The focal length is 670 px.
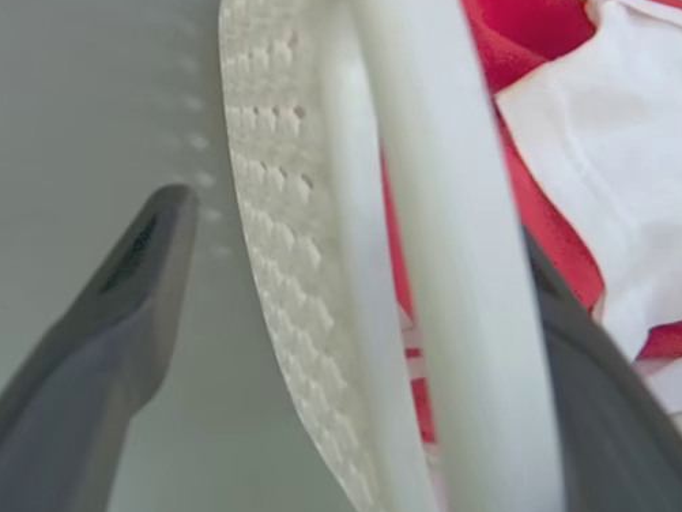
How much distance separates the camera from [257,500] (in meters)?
0.26

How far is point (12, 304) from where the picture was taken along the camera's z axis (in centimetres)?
21.4

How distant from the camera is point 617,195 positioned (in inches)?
6.66

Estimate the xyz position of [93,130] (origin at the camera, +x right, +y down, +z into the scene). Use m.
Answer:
(-0.084, -0.043, 0.216)

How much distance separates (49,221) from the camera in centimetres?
21.5

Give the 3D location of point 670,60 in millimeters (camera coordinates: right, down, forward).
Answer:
(81, -48, 162)

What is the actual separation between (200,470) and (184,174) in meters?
0.11

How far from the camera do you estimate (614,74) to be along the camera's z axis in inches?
6.23

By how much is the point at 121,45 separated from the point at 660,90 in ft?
0.54

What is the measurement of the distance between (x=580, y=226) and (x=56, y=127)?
0.16 meters

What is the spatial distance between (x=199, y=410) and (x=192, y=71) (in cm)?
12.2

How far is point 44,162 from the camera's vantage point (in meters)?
0.21

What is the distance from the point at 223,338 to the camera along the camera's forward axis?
0.24 m

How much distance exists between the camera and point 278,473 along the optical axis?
0.862 ft

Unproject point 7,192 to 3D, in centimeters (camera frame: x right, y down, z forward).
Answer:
(-10.9, -2.0, 20.8)

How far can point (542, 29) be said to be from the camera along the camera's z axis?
0.16 m
